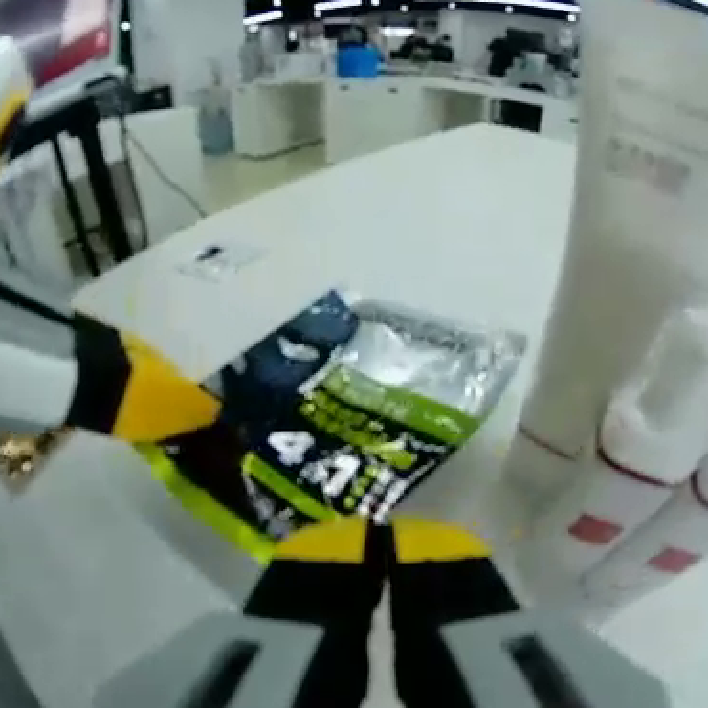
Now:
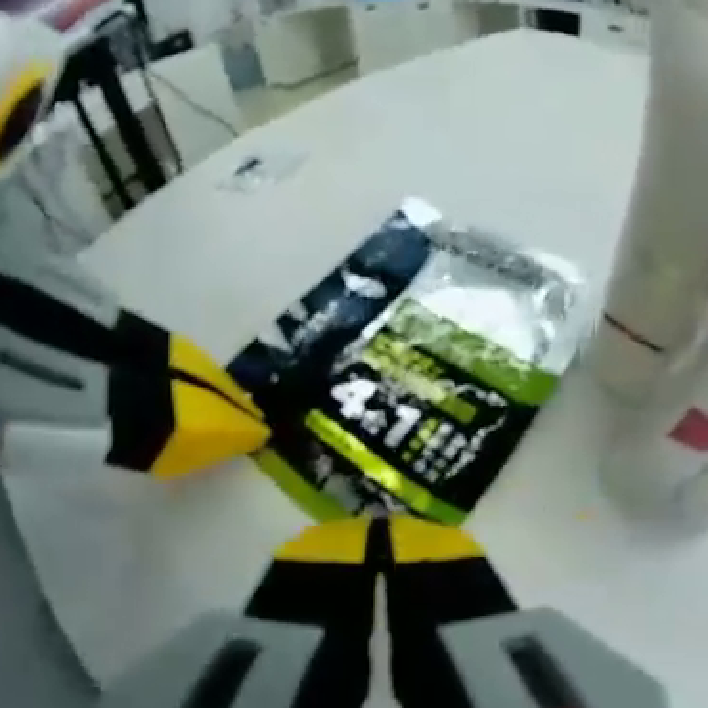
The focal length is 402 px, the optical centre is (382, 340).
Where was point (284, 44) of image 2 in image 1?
[258, 115]
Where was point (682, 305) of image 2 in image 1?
[585, 420]
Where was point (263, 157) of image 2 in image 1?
[224, 246]
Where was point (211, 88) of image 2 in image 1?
[182, 155]
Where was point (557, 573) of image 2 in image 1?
hidden
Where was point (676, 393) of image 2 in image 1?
[573, 498]
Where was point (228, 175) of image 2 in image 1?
[190, 260]
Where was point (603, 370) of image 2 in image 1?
[518, 470]
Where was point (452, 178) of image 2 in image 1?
[397, 285]
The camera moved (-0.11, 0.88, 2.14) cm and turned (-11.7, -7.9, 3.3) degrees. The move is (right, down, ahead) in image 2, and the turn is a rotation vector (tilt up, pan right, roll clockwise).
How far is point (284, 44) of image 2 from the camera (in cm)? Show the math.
In image 1: (258, 115)
Lens distortion: too large to triangulate
Estimated depth ≈ 261.5 cm
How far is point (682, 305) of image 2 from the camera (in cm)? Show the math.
In image 1: (585, 420)
Lens distortion: too large to triangulate
Estimated depth ≈ 9.3 cm
